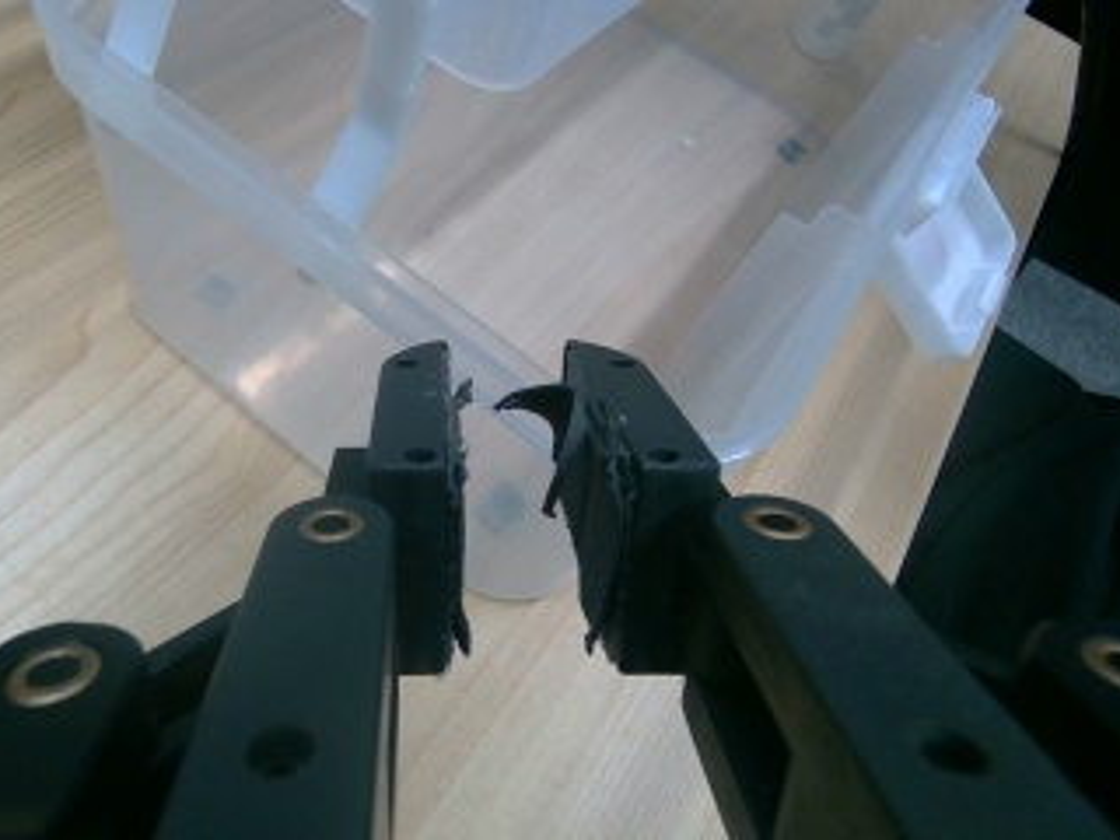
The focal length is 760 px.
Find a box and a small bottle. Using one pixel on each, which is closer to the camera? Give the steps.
Box: at (645, 183), depth ≈ 33.0 cm
Small bottle: at (834, 36), depth ≈ 39.3 cm
Compare the depths: 33.0 < 39.3
Answer: box
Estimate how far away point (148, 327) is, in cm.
24.4
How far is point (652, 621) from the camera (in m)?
0.087
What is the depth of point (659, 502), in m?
0.083
